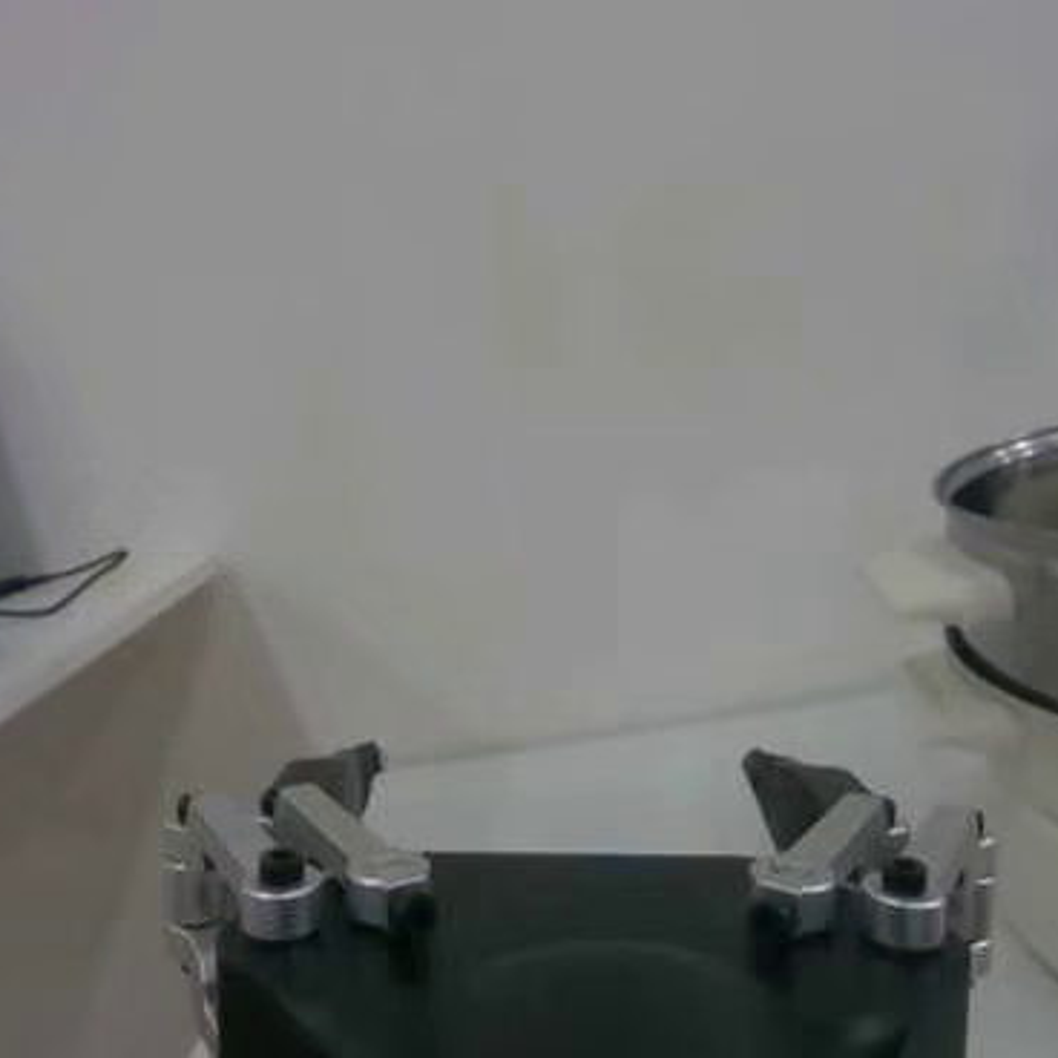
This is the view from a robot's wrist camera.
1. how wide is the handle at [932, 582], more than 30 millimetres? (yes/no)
yes
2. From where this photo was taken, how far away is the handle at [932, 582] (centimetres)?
about 40.4 centimetres
